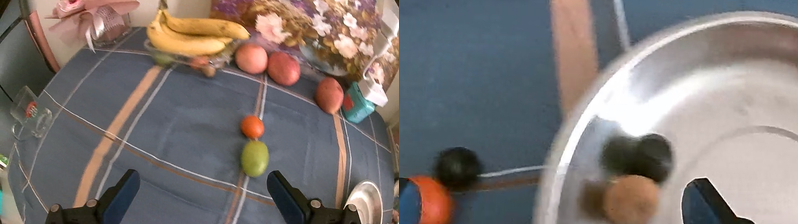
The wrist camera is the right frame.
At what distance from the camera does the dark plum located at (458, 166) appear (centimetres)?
18.8cm or so.
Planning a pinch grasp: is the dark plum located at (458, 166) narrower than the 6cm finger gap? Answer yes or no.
Yes.
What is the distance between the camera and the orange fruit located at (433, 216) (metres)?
It's about 0.173m away.
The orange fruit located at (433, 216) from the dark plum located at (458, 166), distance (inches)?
It's about 1.2in.
